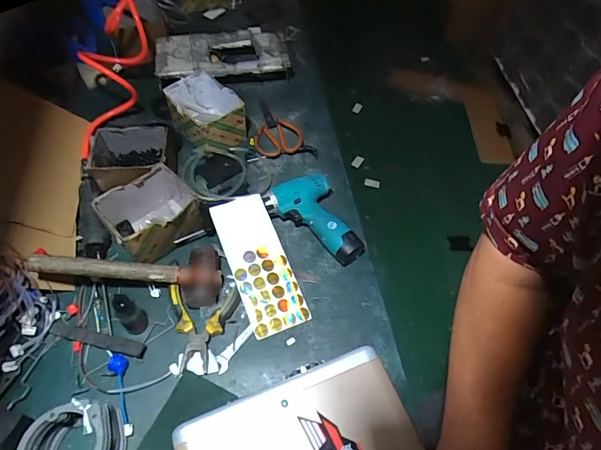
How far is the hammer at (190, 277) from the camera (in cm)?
62.9
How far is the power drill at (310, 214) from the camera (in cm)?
73.5
